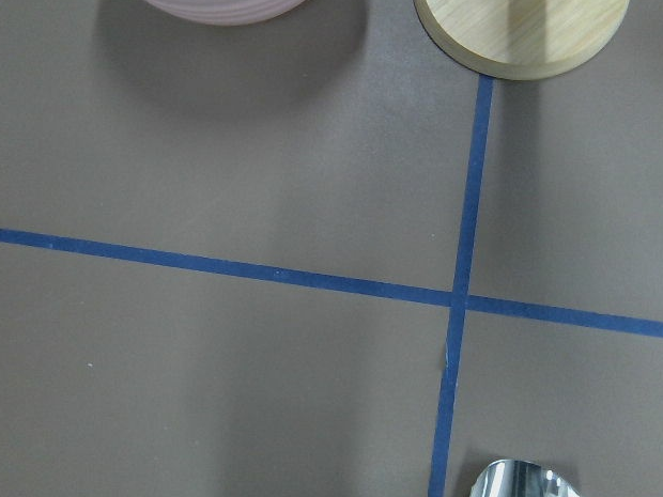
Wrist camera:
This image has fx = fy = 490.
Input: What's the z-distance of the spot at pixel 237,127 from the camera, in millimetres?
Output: 354 mm
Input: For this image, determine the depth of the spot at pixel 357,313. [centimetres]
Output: 33.1 cm
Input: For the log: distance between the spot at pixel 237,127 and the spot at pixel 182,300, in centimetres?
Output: 12.8 cm
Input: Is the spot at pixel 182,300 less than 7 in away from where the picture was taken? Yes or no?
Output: no
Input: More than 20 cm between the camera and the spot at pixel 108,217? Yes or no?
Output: yes
